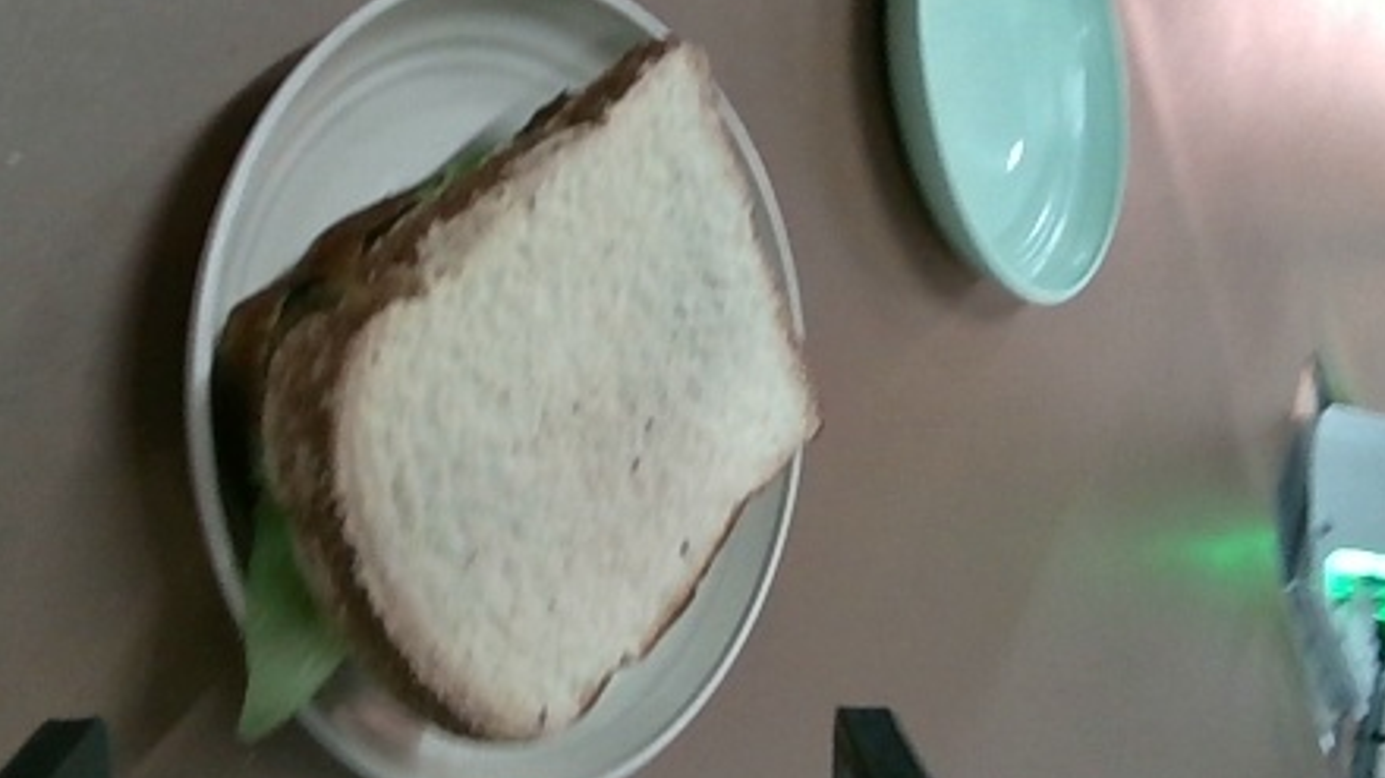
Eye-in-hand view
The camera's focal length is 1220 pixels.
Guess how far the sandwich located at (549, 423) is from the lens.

approximately 24.0 cm

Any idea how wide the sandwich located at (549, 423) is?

approximately 13.9 cm

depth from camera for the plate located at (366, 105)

approximately 28.7 cm

